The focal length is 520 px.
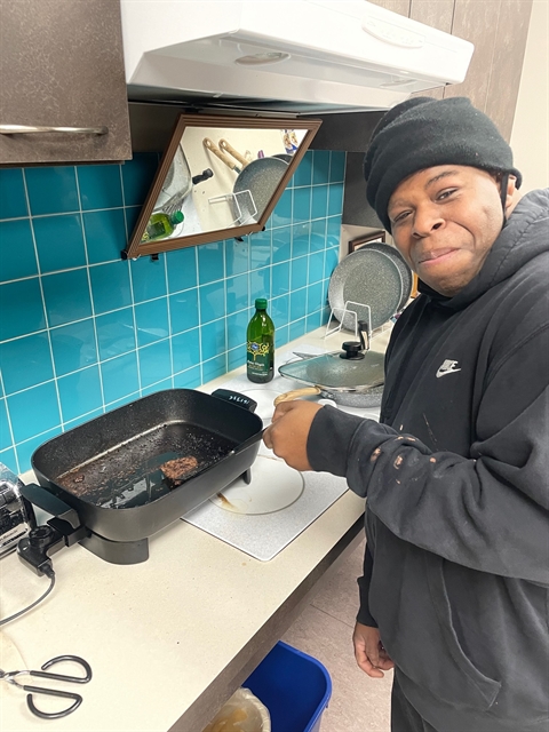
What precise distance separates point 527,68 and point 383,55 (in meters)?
1.70

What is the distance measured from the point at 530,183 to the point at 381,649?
203 cm

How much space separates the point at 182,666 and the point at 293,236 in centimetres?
126

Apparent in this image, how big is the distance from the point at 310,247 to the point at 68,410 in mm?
974

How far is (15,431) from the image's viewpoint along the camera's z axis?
1013 millimetres

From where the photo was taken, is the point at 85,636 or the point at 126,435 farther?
the point at 126,435

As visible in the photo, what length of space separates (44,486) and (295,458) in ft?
1.40

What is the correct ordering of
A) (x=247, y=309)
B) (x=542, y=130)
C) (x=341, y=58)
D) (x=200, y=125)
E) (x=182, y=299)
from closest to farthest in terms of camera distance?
1. (x=341, y=58)
2. (x=200, y=125)
3. (x=182, y=299)
4. (x=247, y=309)
5. (x=542, y=130)

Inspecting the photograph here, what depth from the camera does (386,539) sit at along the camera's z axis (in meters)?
0.73

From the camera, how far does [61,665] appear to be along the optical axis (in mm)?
679

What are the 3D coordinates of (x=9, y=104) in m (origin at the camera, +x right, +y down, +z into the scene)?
(-0.29, -0.29, 0.57)

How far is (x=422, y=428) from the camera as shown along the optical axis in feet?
2.27

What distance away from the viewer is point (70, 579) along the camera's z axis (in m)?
0.82

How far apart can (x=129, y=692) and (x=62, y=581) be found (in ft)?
0.78

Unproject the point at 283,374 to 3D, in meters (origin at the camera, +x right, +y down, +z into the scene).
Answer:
(0.02, 0.02, 1.44)

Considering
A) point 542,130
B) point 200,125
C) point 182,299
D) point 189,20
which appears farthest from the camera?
point 542,130

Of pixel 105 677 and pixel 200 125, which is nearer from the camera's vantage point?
pixel 105 677

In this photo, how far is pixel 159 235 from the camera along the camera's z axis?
1149 millimetres

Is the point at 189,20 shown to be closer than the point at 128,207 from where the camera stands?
Yes

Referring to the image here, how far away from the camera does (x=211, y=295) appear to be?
1.39 m

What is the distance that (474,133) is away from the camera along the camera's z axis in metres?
0.62

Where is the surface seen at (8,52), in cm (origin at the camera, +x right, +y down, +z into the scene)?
(-28, -34, 56)

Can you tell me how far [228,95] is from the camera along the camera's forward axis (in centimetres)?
89
